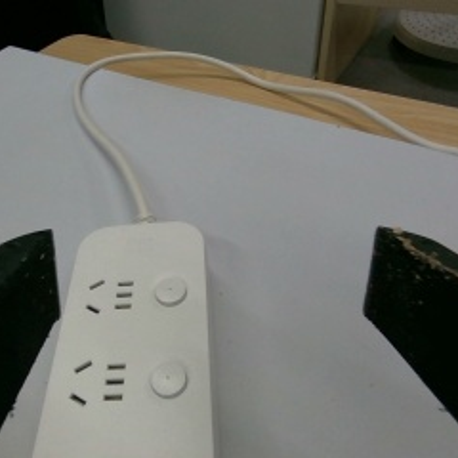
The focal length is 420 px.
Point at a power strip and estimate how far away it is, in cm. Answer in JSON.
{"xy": [130, 397], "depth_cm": 16.1}
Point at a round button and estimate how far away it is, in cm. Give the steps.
Pixel: (168, 376)
Edges: (151, 380), (186, 380)
Span in the image = 186 - 151 = 35 px
Physical span ≈ 1.4 cm
Distance from the camera = focal length × physical span / span in the image = 420 × 1.4 / 35 = 16.8 cm
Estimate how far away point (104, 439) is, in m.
0.151
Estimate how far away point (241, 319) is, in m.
0.216
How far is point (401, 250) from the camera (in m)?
0.089
